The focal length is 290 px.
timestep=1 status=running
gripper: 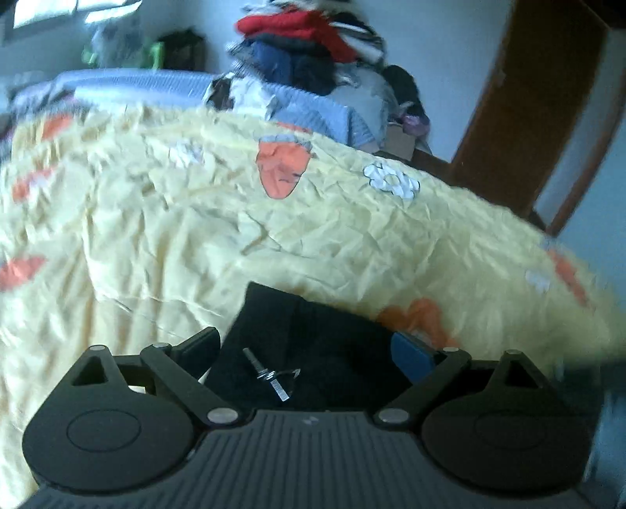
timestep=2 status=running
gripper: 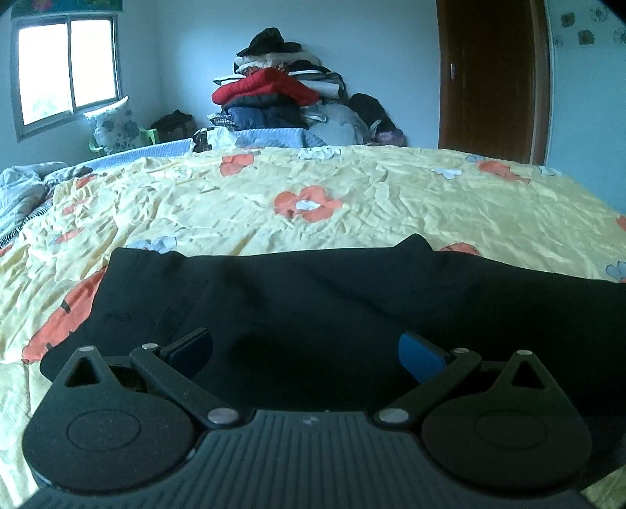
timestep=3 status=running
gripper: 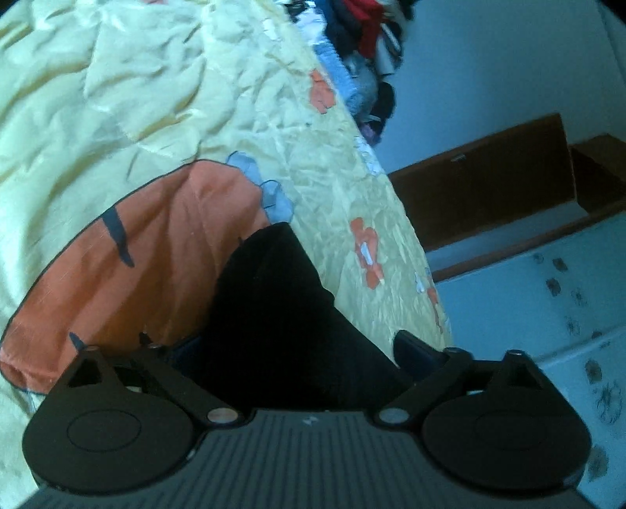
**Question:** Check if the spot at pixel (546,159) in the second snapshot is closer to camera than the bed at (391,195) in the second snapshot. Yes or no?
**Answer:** no

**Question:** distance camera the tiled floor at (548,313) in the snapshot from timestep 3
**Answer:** around 38.2 in

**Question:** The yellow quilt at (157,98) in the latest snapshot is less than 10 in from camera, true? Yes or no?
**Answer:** yes

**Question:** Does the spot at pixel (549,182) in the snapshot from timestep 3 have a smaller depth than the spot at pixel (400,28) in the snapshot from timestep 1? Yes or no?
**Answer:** no

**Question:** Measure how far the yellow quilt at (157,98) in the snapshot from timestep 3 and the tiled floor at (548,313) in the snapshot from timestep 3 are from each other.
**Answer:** around 58.2 in

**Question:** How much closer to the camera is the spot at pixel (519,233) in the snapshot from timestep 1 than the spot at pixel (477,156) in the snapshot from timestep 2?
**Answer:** 6.1 in

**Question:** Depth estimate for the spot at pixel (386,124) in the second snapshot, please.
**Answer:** around 78.4 in

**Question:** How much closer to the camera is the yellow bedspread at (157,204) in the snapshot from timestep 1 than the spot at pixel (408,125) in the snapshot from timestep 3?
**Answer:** 71.1 in

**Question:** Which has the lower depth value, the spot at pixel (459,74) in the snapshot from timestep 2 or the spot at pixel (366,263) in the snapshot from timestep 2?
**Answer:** the spot at pixel (366,263) in the snapshot from timestep 2

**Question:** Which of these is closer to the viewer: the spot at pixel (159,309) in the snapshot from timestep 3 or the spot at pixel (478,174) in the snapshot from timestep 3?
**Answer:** the spot at pixel (159,309) in the snapshot from timestep 3

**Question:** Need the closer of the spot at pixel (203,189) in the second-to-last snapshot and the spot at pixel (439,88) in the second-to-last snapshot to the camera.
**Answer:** the spot at pixel (203,189) in the second-to-last snapshot

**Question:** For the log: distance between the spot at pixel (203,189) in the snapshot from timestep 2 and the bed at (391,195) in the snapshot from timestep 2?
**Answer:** around 12.3 in

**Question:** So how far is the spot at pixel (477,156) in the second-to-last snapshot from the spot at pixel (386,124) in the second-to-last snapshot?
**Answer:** around 65.4 in

